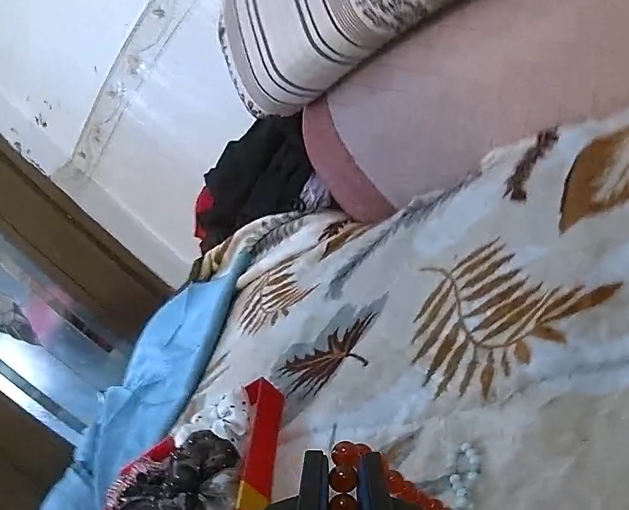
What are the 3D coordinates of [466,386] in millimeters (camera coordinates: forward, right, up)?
(259, 95, -79)

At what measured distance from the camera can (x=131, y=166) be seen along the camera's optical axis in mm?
1239

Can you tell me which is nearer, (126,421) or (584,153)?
(584,153)

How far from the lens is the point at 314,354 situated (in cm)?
43.1

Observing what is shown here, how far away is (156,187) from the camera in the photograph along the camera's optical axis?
1264 millimetres

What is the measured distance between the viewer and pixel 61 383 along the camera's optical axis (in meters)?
1.097

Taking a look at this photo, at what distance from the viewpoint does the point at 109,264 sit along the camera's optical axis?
52.09 inches

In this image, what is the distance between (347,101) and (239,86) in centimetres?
15.7

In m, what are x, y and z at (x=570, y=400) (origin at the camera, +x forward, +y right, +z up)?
(0.194, 0.131, -0.069)

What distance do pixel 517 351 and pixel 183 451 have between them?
10.28 inches

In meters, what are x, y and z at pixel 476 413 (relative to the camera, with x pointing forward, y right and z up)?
(0.235, 0.094, -0.089)

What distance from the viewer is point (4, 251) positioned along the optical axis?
43.62 inches

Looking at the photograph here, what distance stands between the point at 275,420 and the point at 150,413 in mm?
331

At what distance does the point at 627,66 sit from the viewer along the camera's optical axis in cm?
36.1

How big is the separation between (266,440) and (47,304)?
1097 mm

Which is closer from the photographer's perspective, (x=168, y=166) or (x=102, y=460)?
(x=102, y=460)

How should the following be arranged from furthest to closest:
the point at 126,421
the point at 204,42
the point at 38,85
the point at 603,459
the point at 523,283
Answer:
the point at 38,85 > the point at 204,42 > the point at 126,421 > the point at 523,283 > the point at 603,459

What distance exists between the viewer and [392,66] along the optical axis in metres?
0.519

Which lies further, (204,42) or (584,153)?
(204,42)

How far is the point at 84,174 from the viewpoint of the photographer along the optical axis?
52.48 inches

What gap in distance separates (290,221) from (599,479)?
0.620 meters

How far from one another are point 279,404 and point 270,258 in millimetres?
331

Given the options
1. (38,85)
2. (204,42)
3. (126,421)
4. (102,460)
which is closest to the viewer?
(102,460)
